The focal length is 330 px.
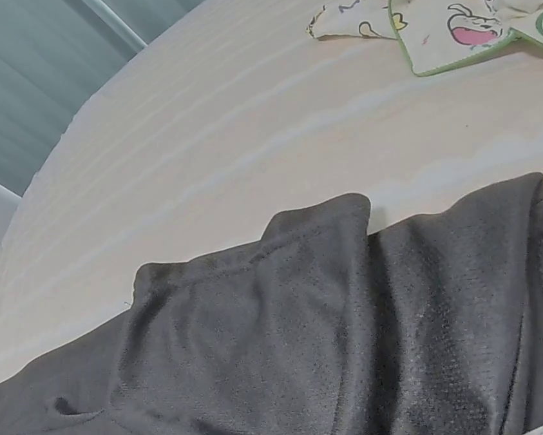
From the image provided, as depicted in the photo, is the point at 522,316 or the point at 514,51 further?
the point at 514,51

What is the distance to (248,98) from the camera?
30.1cm

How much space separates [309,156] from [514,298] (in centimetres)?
14.1

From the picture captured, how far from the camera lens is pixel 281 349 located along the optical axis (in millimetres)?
118

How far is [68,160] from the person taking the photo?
2.587ft

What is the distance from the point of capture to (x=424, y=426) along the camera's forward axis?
7.4 centimetres

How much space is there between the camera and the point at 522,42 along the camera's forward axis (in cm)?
16.0

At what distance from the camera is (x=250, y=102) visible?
29.3 centimetres

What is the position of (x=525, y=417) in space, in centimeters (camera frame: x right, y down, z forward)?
(7.2, 5.2, 6.5)

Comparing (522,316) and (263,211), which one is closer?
(522,316)

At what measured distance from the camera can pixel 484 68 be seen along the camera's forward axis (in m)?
0.164

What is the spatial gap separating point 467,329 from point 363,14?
0.255 m

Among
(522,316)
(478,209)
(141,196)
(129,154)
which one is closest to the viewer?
(522,316)

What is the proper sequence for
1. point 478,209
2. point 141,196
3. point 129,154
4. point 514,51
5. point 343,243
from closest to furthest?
1. point 478,209
2. point 343,243
3. point 514,51
4. point 141,196
5. point 129,154

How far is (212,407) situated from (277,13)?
475 mm

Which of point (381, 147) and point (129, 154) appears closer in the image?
point (381, 147)

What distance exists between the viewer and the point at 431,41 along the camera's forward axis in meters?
0.192

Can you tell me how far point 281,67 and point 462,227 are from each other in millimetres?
255

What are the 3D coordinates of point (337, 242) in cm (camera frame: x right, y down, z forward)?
(2.5, 0.9, 12.8)

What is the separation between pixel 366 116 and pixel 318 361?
143 mm

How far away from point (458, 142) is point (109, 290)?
263 mm

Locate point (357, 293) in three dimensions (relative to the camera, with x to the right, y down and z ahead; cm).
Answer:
(2.9, 2.5, 10.8)

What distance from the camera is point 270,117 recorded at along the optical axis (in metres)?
0.255
